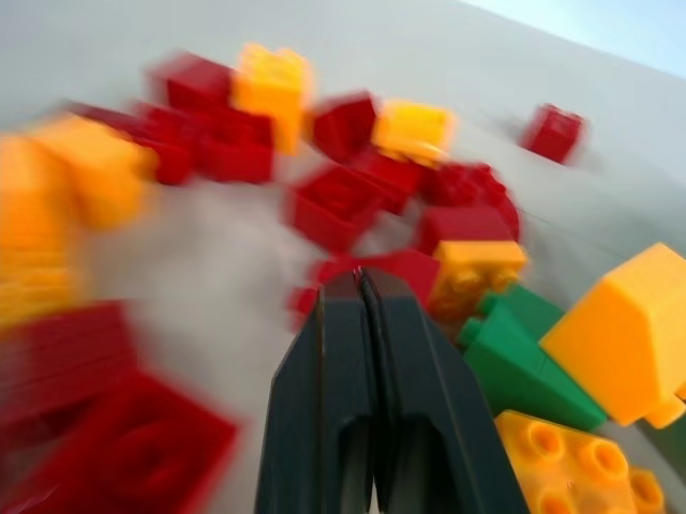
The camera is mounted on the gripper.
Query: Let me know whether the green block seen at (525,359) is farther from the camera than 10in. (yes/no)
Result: no
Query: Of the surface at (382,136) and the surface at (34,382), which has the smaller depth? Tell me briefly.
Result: Should be the surface at (34,382).
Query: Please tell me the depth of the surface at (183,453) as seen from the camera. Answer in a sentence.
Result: The depth is 3.9in.
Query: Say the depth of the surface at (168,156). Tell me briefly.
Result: 7.2in from the camera.
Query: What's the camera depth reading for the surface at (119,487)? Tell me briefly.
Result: Close to 3.6in.
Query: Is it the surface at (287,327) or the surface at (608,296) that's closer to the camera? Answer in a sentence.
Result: Pretty sure it's the surface at (608,296).
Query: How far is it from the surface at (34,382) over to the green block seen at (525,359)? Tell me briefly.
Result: 5.2in or so.
